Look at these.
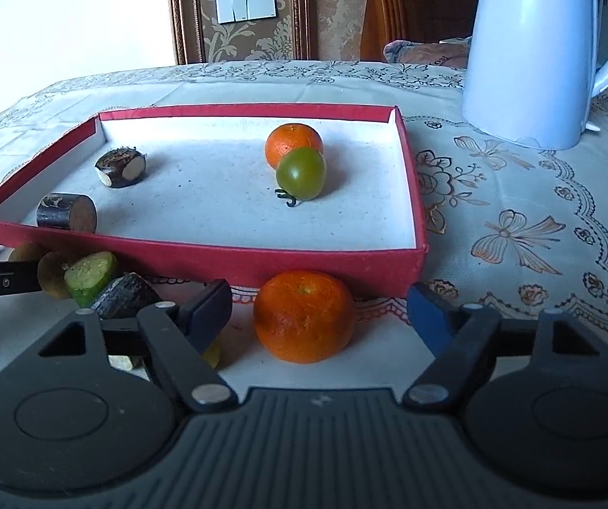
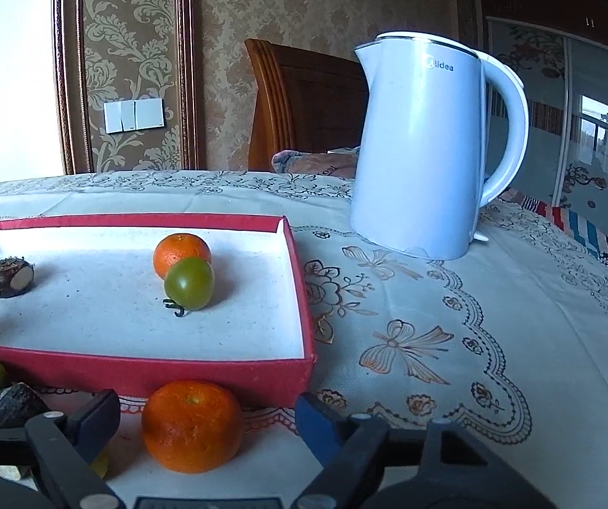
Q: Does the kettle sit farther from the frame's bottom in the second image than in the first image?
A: no
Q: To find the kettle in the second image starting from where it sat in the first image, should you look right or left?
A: left
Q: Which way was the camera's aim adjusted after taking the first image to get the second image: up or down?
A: up
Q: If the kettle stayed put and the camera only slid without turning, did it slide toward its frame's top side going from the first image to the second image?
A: yes
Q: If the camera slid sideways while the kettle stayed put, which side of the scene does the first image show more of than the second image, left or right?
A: left
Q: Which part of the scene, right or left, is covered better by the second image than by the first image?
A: right
